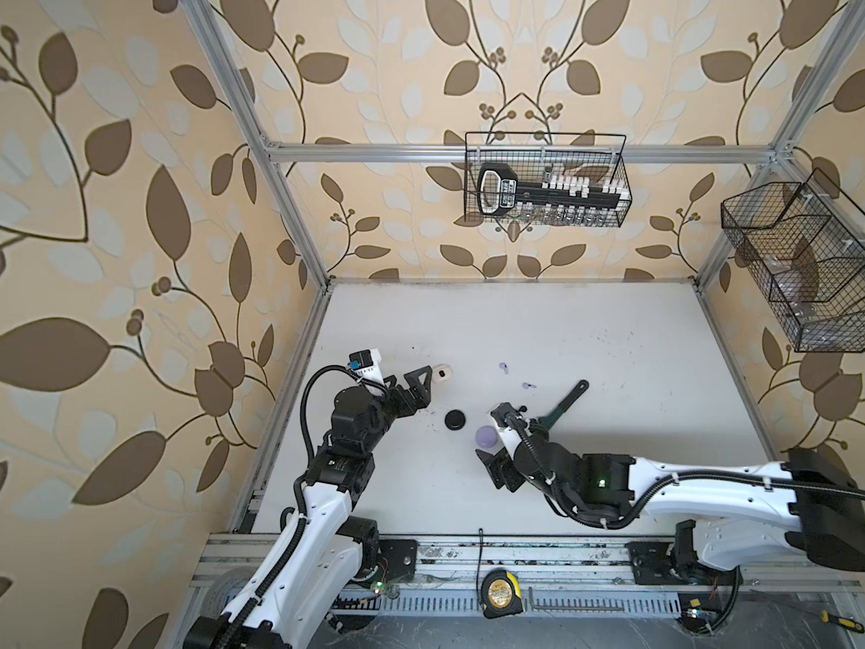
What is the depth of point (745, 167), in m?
0.975
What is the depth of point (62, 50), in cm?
52.3
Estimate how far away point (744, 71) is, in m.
0.812
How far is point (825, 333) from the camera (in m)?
0.652
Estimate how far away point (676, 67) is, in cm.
80.7
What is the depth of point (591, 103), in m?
0.862
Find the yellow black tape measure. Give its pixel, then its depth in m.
(501, 594), 0.690 m
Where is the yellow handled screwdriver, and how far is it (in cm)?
(826, 617), 68.8 cm
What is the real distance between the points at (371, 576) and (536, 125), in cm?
97.6
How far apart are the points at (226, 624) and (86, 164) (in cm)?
61.2
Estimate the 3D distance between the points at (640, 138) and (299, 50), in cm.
75.1
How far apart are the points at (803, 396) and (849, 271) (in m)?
0.303
